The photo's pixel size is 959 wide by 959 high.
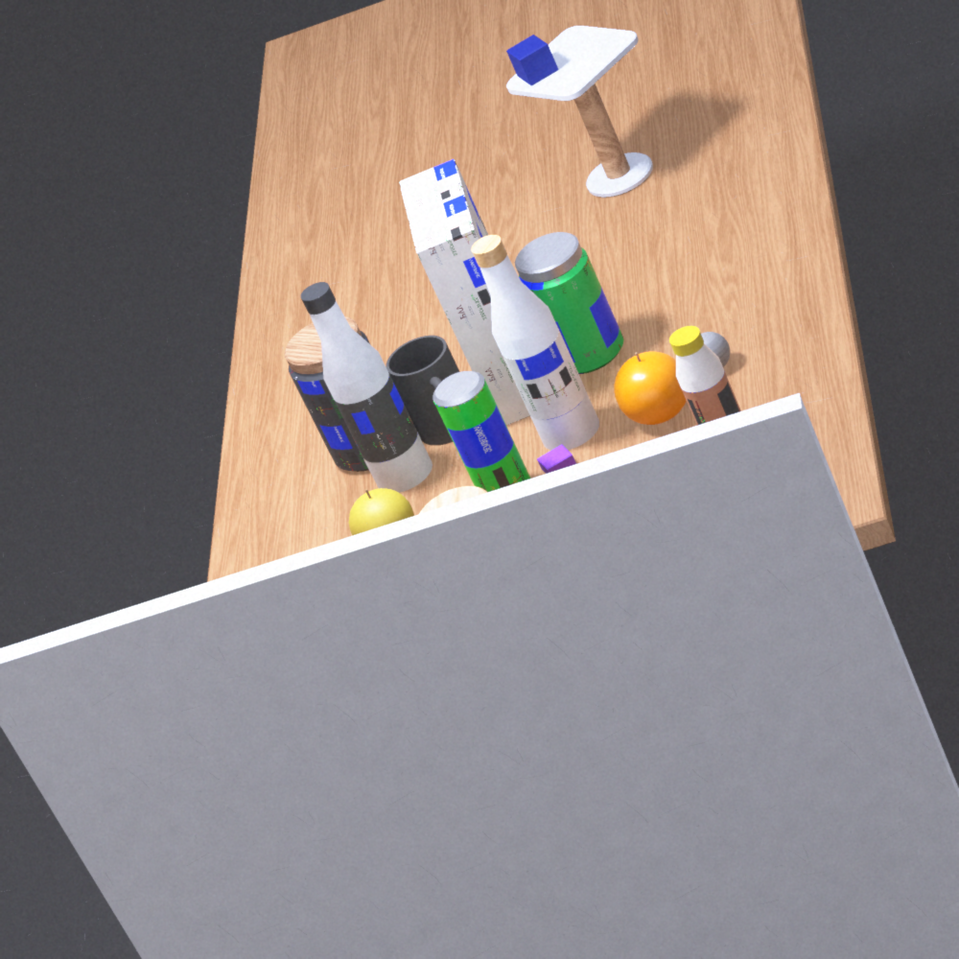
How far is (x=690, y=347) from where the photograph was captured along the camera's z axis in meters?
3.134

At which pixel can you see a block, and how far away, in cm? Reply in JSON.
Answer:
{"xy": [532, 59], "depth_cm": 357.3}

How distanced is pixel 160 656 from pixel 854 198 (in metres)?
2.563

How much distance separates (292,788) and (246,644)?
0.153 metres

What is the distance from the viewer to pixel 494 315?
3.231 meters

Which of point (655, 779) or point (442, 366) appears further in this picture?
point (442, 366)

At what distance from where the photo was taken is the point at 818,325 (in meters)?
3.306

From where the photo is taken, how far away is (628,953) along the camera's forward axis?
9.454ft

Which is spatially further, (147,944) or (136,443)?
(136,443)

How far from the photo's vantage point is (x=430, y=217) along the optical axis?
330.3 cm

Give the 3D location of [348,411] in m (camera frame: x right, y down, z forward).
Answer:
(-0.128, -0.066, 3.302)

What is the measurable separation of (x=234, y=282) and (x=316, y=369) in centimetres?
227.3

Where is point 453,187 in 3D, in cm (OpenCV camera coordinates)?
(-2.6, -28.9, 333.3)

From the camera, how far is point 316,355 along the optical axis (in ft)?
10.947

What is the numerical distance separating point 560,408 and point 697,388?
17.3 cm

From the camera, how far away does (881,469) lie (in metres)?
3.115

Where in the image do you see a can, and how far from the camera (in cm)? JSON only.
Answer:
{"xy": [479, 432], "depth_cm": 320.8}

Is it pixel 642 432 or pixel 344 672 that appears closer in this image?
pixel 344 672

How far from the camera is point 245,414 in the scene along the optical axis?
3585 millimetres
